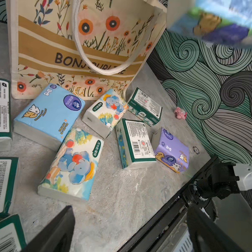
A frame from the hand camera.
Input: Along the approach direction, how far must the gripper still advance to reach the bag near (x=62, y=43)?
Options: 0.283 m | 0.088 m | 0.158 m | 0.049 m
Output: 0.283 m
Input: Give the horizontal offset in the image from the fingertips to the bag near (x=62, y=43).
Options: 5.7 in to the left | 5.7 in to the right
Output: 5.7 in to the left
